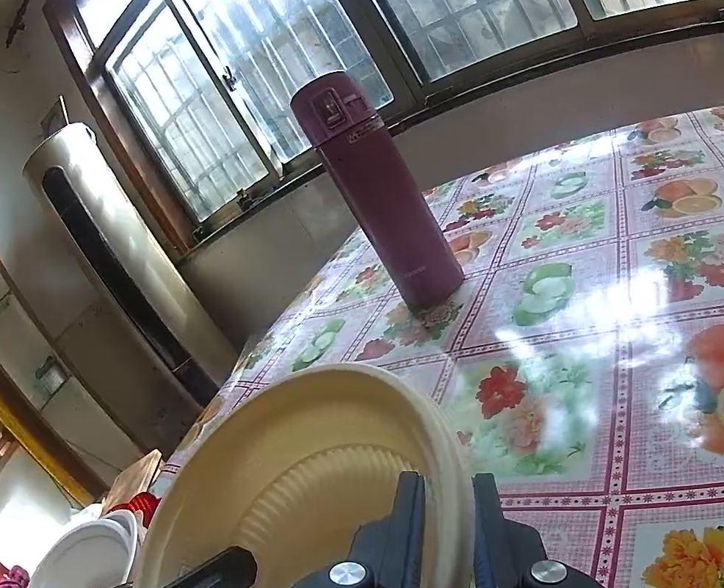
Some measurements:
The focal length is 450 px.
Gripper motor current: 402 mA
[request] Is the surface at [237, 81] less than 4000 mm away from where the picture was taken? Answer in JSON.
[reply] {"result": true}
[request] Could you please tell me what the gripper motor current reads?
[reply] The gripper motor current reads 402 mA.
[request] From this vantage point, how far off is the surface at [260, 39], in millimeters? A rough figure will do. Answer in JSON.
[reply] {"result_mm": 1564}
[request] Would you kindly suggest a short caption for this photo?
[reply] Flask and bowl by a bright window
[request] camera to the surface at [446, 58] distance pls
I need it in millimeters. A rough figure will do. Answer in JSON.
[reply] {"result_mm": 1392}
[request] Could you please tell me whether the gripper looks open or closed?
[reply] The gripper looks slightly open and seems to be holding the rim of a bowl between its fingers.
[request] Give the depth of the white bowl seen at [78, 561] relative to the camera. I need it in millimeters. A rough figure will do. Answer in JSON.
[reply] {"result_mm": 249}
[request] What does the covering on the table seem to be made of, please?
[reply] It seems to be made of shiny plastic or vinyl.
